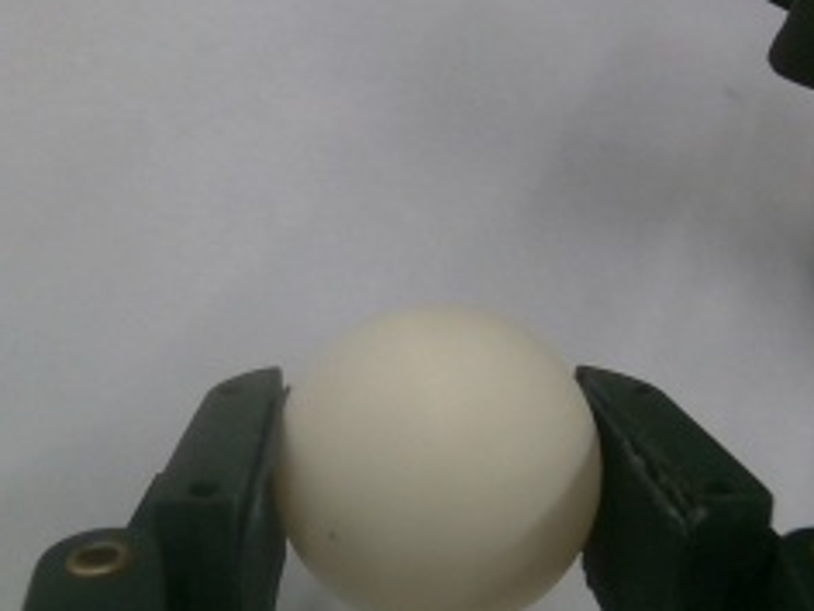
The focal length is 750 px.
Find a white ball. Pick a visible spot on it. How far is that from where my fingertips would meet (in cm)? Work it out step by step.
Where the fingertips would meet: pixel (419, 433), depth ≈ 11.4 cm
White ball: pixel (439, 443), depth ≈ 7.0 cm
Ahead = object depth − fingertip depth = 7.0 − 11.4 = -4.4 cm
Right of the fingertips ≈ -0.2 cm
Down from the fingertips ≈ -0.2 cm
Distance = √(ahead² + right² + down²) = √((-4.4)² + (-0.2)² + (-0.2)²) = 4.4 cm
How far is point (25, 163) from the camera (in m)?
0.179
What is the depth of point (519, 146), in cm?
22.6
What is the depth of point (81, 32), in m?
0.208
